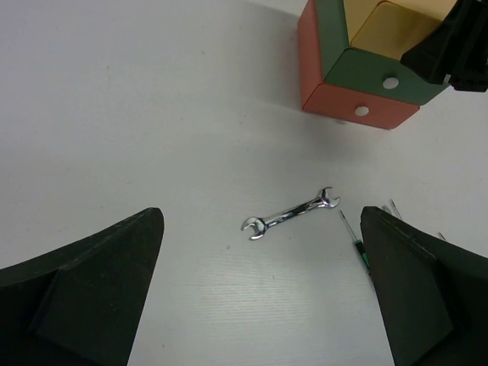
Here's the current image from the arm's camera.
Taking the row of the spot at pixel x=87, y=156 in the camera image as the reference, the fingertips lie below it.
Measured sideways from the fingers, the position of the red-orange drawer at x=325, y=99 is 84 mm to the right.
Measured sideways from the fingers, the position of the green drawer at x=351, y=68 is 110 mm to the right.
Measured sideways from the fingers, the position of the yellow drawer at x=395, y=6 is 138 mm to the right.
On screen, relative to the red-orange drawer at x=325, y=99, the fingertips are lower.
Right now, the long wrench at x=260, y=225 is 283 mm from the gripper tips.
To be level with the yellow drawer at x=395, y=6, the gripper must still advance 288 mm.
